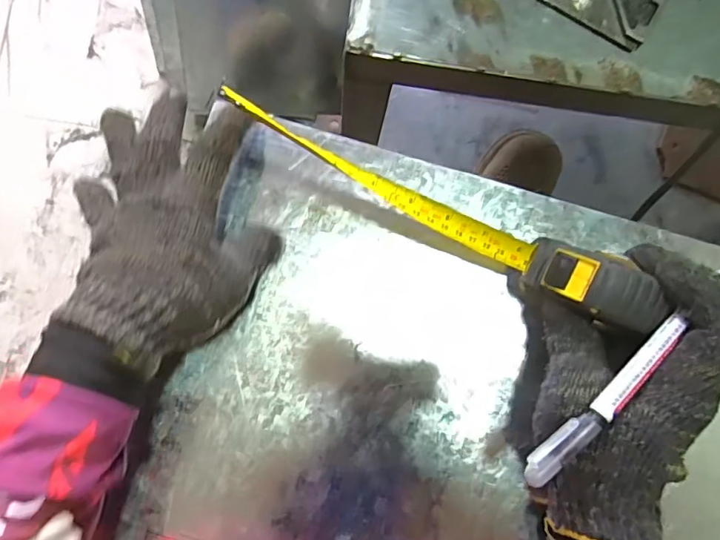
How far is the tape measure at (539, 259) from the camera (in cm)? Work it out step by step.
Edge pixels: (223, 86), (661, 321)
Physical size ≈ 28.5 cm
Size in pixels = √((661 − 223)² + (321 − 86)²) = 497 px
Focal length ≈ 530 px
Depth = focal length × physical size ÷ size in pixels = 530 × 28.5 ÷ 497 = 30.4 cm
